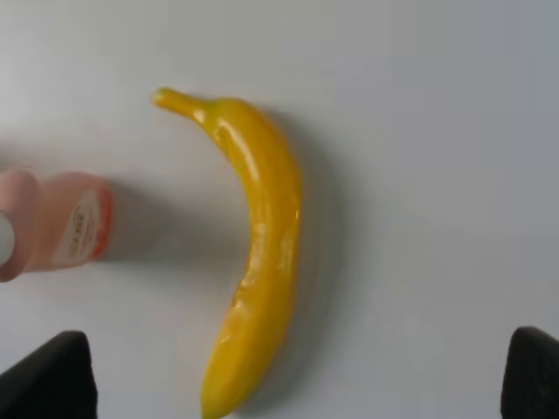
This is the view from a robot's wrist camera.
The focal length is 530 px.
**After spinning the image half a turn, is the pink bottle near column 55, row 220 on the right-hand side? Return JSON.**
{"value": "yes"}

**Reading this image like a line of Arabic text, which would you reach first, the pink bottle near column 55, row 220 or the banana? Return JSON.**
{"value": "the banana"}

